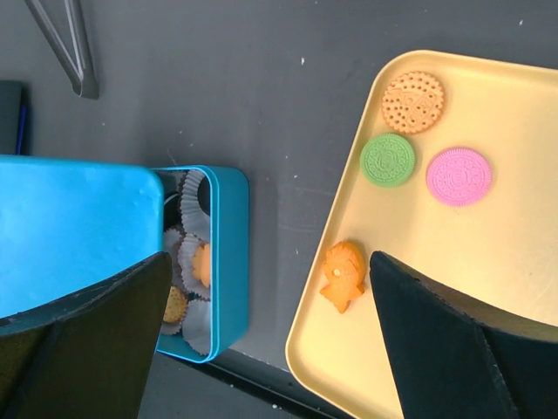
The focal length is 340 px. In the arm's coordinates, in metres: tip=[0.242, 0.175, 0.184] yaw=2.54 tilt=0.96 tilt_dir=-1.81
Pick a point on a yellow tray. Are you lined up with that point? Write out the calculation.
Yellow tray: pixel (491, 249)
Where the gripper would land if it went straight down: (357, 236)
Offset right in the image ≈ 0.101 m
Offset up in the image ≈ -0.006 m
Image right, in the arm's axes = (cos(yaw), sin(yaw)) = (cos(2.54), sin(2.54)) = (-0.824, 0.566)
Image up, in the arm's axes = (-sin(yaw), cos(yaw)) = (-0.566, -0.824)
Move = offset right * image right + offset up * image up = 0.101 * (-0.824, 0.566) + (-0.006) * (-0.566, -0.824) = (-0.080, 0.062) m
Goal = tip + move = (0.242, 0.175) + (-0.080, 0.062) = (0.162, 0.237) m
Distance to move = sqrt((-0.080)^2 + 0.062^2) = 0.101 m
Lined up (within 0.02 m)? 0.101 >= 0.02, so no
